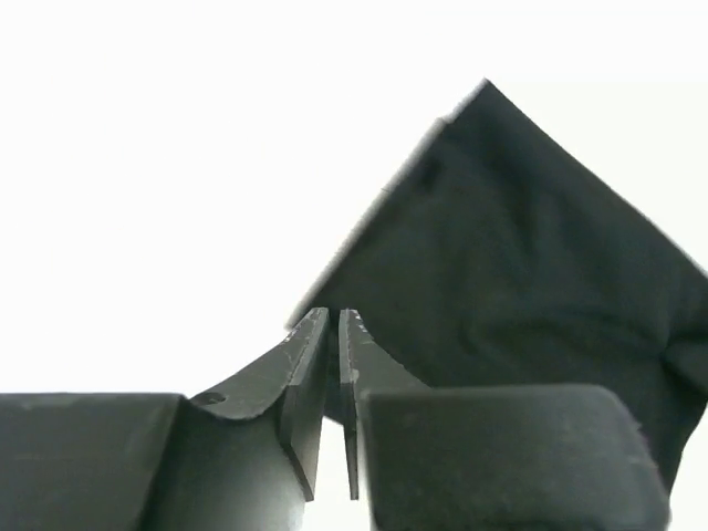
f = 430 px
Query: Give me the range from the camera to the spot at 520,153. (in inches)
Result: 9.7 in.
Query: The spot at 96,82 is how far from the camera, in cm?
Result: The camera is 20.6 cm from the spot at 96,82.
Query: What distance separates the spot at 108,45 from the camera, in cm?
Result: The spot at 108,45 sits about 20.9 cm away.
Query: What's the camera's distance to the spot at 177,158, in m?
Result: About 0.210 m.
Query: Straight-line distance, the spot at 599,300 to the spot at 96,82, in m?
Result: I get 0.288 m.
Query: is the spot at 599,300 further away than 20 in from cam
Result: No
